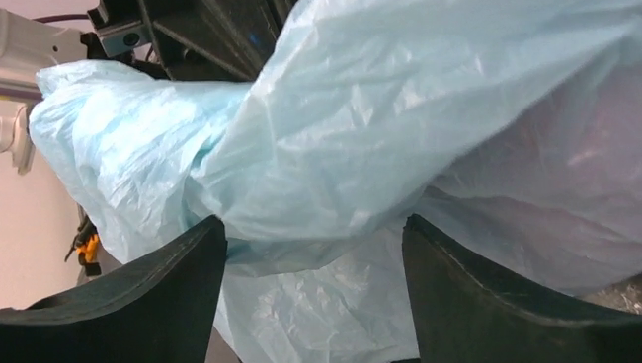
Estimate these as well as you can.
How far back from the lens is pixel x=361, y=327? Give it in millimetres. 159
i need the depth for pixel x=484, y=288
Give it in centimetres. 8.4
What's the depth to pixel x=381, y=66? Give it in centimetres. 9.7
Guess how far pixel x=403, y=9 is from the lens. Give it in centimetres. 9.2
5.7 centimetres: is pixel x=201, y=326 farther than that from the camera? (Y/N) Y
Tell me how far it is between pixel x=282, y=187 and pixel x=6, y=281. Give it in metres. 2.642
